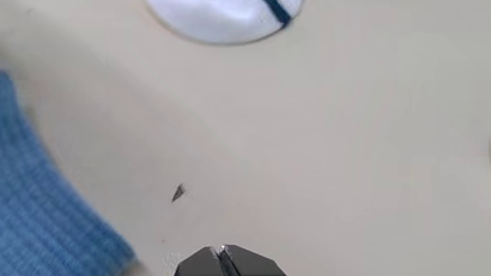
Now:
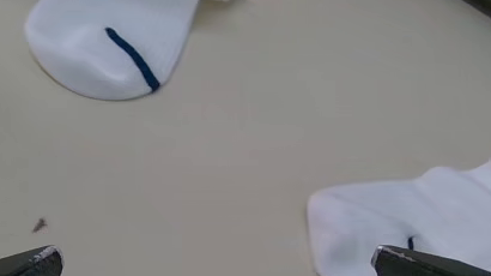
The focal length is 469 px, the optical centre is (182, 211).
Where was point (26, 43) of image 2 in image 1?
out of view
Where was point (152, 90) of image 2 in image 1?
[284, 24]
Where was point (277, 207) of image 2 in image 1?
[451, 145]
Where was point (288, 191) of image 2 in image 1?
[463, 124]
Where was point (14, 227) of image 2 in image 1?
[154, 197]
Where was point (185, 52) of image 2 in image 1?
out of view
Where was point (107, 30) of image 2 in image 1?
out of view
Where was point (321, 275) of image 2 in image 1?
out of view
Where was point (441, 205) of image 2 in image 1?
out of view
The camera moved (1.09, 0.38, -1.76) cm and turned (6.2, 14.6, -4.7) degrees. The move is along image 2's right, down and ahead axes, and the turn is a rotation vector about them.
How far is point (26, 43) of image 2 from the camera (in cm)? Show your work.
Match in image 1: out of view, so can't triangulate
Depth ~ 22.9 cm
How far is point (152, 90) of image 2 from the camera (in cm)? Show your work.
Match in image 1: (284, 24)
Lens distortion: small
Without the rotation = (284, 24) rotated by (-6.2, -14.6, 4.7) degrees = (174, 88)
Disparity in x = 174 - 152 = 22 px
Pixels from centre = 174 - 182 = -8 px
Depth = (focal length * move right - pixels from centre * move ahead) / disparity = (469 * 1.09 - (-8) * (-1.76)) / 22 = (511.21 - 14.08) / 22 = 497.13 / 22 = 22.6 cm
